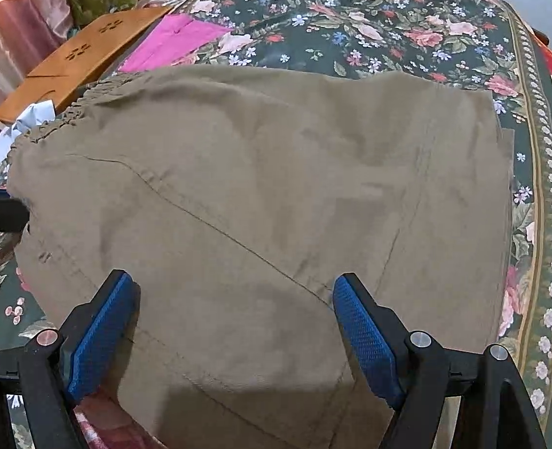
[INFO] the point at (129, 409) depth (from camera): 8.6 centimetres
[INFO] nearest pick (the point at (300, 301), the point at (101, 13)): the point at (300, 301)
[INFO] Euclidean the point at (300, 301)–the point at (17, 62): 181.5 centimetres
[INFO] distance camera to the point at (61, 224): 12.8 centimetres
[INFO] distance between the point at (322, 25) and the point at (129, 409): 38.4 centimetres
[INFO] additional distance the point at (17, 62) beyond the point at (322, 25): 67.8 centimetres
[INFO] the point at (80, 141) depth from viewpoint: 17.7 centimetres
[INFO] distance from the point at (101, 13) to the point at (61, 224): 176.9 centimetres
